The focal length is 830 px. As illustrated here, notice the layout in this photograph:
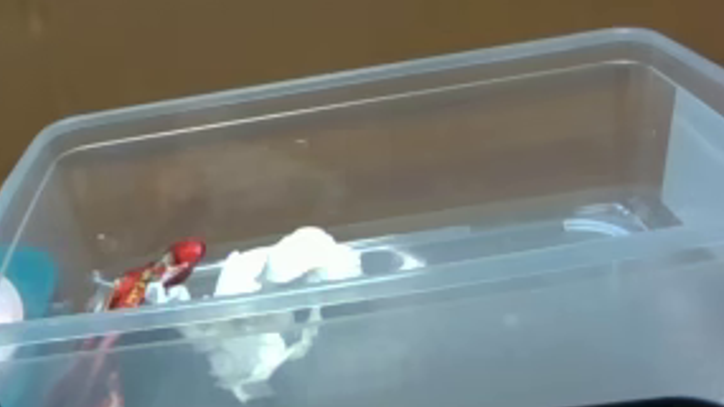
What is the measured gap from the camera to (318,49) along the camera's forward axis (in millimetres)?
611

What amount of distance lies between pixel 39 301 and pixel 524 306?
0.205 metres

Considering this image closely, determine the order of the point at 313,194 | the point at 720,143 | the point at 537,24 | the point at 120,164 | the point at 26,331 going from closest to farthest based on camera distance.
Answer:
the point at 26,331 → the point at 720,143 → the point at 120,164 → the point at 313,194 → the point at 537,24

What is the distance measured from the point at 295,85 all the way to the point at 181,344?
18.8 cm

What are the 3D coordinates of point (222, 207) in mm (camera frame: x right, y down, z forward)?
(-78, 2, 452)

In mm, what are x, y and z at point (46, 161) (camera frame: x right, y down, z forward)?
(-156, -20, 389)

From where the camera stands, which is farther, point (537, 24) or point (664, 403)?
point (537, 24)

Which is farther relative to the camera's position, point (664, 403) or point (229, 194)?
point (229, 194)

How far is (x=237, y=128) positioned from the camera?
1.421 feet

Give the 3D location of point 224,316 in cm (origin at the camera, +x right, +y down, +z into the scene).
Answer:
(-4.7, 3.8, 27.6)

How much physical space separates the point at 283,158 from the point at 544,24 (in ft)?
0.902

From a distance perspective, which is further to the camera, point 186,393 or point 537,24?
point 537,24

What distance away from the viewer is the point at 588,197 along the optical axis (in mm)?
473

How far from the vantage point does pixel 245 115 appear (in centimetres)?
43.1

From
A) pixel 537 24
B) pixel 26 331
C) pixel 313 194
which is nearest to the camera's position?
pixel 26 331

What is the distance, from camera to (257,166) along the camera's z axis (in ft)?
1.465

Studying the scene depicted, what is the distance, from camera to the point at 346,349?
0.293m

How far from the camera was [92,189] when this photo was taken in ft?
1.392

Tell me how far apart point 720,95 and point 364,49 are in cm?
30.3

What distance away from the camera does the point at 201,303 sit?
274mm

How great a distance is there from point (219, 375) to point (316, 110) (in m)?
0.184

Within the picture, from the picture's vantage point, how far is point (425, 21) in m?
0.614

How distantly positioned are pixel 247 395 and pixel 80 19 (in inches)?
14.81
